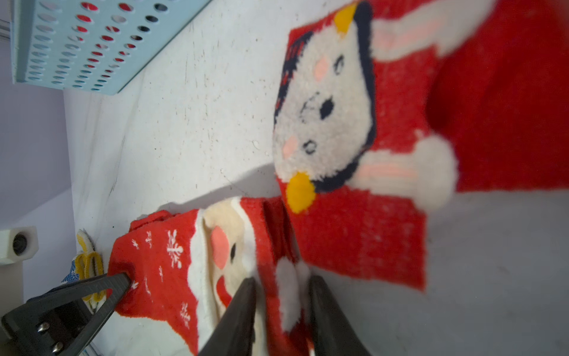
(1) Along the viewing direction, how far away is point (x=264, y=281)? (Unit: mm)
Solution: 83 millimeters
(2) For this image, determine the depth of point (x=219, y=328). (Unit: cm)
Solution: 6.6 centimeters
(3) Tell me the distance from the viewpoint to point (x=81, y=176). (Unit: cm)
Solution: 44.8 centimeters
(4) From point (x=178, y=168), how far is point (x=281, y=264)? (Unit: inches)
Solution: 5.4 inches
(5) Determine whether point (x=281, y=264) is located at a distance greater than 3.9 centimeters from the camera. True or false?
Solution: true
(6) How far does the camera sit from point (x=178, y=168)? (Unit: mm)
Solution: 177 millimeters
